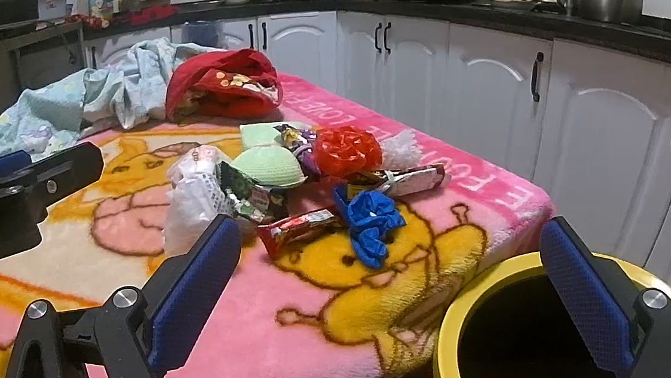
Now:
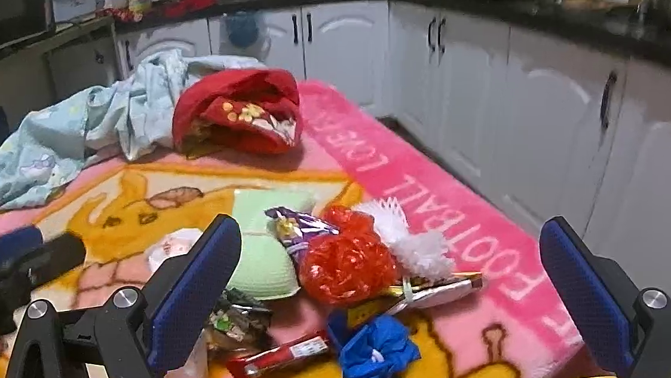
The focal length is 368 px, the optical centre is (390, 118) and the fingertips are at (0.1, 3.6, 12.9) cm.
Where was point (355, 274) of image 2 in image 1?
[354, 147]
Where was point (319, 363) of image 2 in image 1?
[327, 234]
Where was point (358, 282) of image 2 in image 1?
[357, 152]
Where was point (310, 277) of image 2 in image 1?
[321, 151]
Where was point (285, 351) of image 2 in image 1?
[302, 218]
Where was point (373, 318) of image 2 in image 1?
[367, 191]
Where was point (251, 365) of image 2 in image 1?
[275, 228]
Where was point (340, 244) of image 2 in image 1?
[341, 130]
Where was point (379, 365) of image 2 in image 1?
[377, 218]
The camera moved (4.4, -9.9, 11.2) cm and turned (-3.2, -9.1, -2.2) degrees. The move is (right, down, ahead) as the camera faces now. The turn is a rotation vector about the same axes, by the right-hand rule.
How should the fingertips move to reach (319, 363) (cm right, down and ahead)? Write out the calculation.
Match in image 1: (327, 234)
Lens distortion: too large to triangulate
Depth ~ 23.4 cm
Right of the camera ~ -5.5 cm
Down from the camera ~ 19.0 cm
From the fingertips = (right, down, depth) - fingertips = (-5.5, 19.0, 23.4) - (0.1, 3.6, 12.9) = (-5.6, 15.4, 10.5) cm
If I closed now, would that point be between the fingertips? no
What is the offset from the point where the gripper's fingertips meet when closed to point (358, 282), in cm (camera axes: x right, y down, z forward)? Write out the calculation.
Match in image 1: (357, 152)
Lens distortion: too large to triangulate
Depth ~ 23.2 cm
Right of the camera ~ -2.2 cm
Down from the camera ~ 11.2 cm
From the fingertips = (right, down, depth) - fingertips = (-2.2, 11.2, 23.2) - (0.1, 3.6, 12.9) = (-2.3, 7.6, 10.3) cm
If I closed now, would that point be between the fingertips? no
